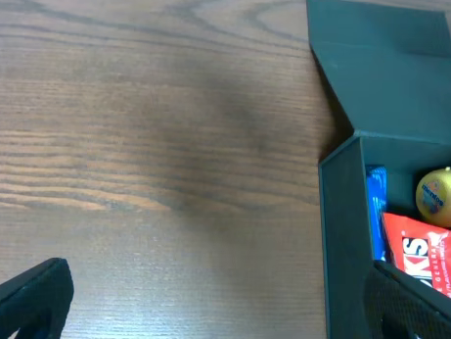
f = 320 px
### Sideways move to line up with the lid, please. (in cm)
20.8 centimetres to the right.

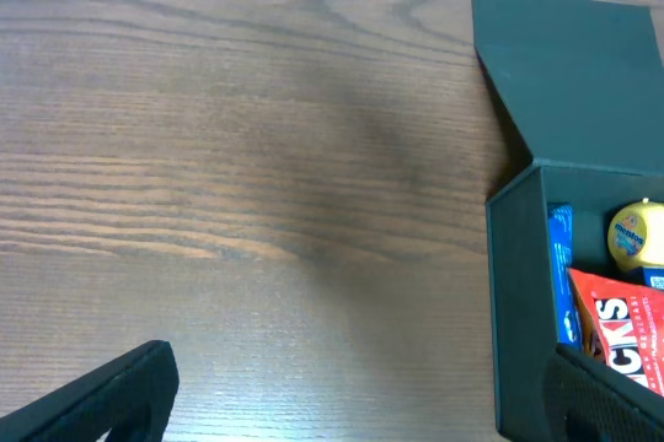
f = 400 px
### Sideways move to line up with the lid, please. (in cm)
20.5 centimetres to the right.

